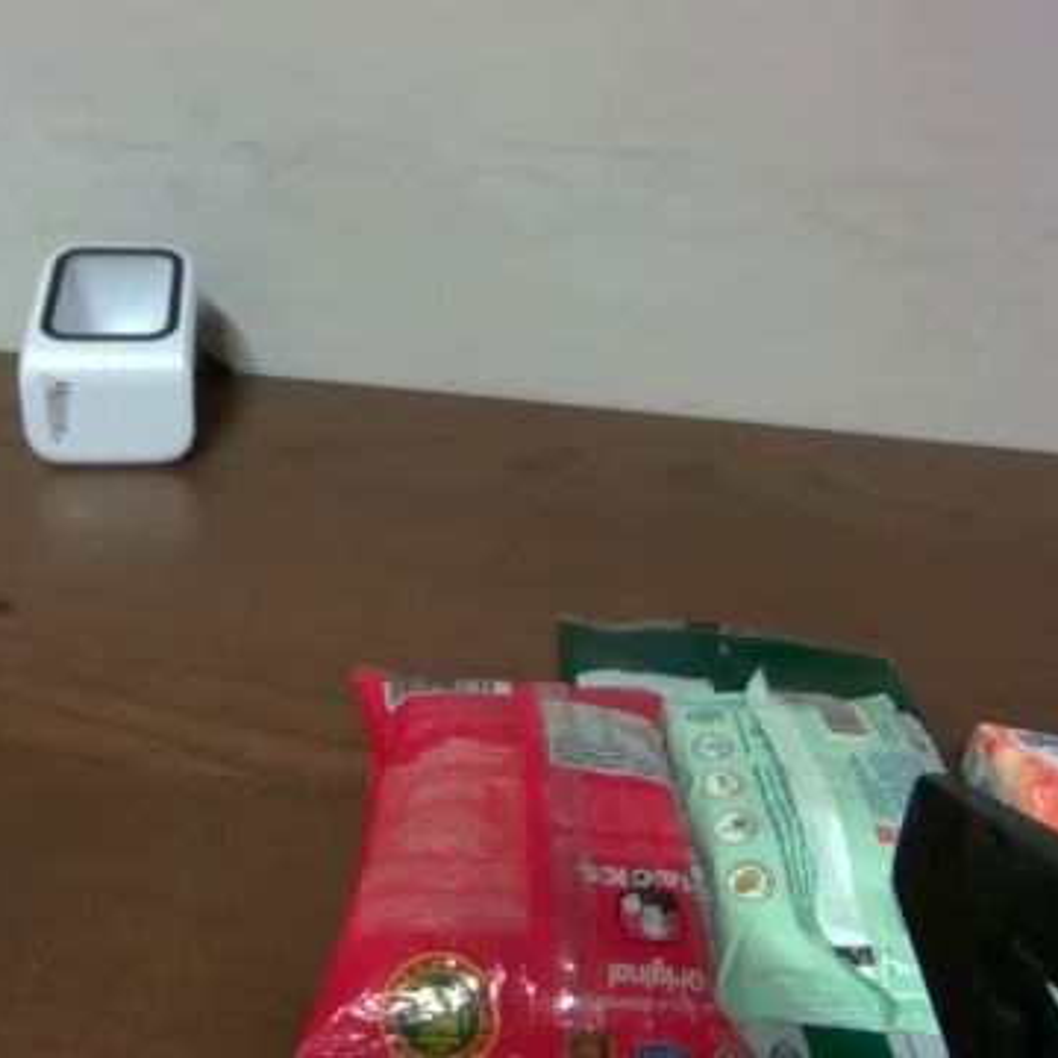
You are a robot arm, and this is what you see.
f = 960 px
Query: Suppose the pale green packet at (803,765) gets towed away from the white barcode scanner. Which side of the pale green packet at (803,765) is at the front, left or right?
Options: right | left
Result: right
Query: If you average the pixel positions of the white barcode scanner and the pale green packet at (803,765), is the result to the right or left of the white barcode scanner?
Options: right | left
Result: right
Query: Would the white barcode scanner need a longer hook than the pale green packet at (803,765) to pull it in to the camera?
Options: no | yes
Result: yes
